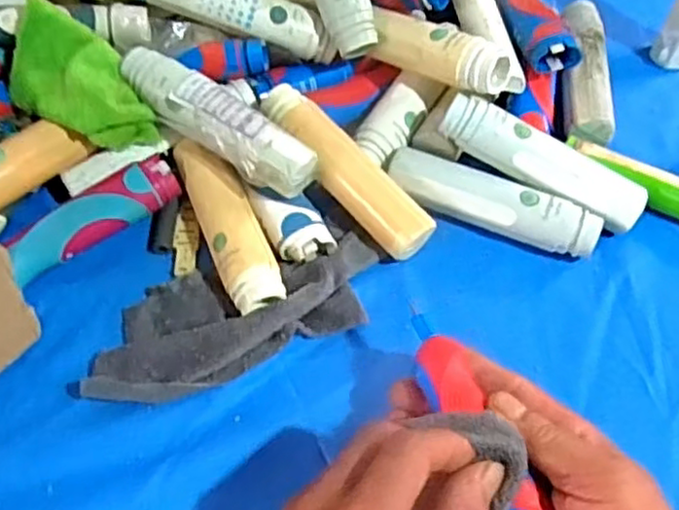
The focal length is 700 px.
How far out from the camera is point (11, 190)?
1.415ft

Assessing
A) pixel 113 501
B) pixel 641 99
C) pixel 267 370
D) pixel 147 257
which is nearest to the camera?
pixel 113 501

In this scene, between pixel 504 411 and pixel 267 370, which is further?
pixel 267 370

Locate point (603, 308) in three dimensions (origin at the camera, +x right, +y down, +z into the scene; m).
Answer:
(0.165, 0.033, 0.436)

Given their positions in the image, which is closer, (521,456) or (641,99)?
(521,456)

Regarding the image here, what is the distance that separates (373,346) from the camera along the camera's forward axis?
1.359 ft

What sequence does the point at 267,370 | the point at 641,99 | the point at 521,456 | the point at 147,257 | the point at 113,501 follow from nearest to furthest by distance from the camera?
the point at 521,456, the point at 113,501, the point at 267,370, the point at 147,257, the point at 641,99

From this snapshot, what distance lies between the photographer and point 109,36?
18.33 inches

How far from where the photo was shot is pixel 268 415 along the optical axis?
1.285ft

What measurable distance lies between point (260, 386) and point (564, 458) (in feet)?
0.563

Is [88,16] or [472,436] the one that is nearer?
[472,436]

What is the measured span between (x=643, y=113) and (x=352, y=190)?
251 mm

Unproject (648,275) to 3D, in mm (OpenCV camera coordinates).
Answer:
(197, 13, 446)

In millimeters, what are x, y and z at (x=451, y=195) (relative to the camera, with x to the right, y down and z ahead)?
(72, -39, 451)

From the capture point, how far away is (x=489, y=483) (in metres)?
0.307

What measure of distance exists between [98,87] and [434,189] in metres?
0.220

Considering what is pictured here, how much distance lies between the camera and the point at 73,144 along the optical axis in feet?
1.495

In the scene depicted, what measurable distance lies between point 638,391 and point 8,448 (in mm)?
356

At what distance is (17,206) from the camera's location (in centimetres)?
45.4

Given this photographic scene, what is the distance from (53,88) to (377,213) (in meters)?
0.219

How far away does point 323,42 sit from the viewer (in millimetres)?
488

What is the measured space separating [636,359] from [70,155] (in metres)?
0.376

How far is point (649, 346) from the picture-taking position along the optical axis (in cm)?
42.0
